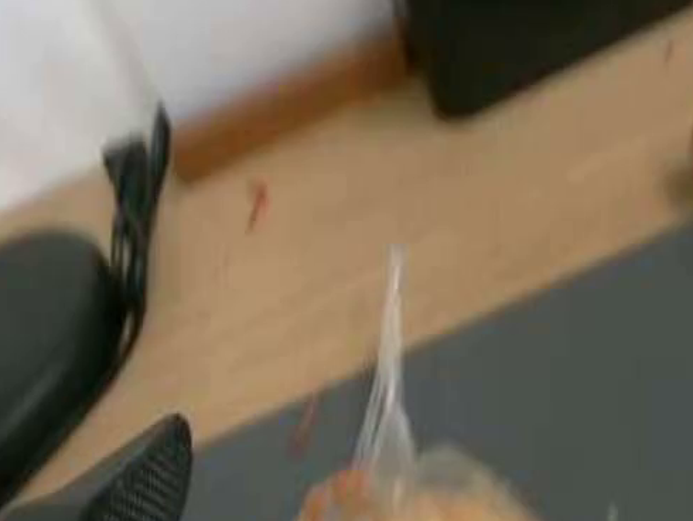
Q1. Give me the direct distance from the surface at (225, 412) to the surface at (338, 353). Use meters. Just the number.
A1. 0.054

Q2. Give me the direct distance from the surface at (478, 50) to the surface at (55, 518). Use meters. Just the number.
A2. 0.295

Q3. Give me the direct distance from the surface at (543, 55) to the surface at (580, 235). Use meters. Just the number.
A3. 0.095

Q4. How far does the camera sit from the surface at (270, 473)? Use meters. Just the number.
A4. 0.277

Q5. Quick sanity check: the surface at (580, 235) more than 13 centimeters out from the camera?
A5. yes

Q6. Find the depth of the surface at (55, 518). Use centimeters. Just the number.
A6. 9.1

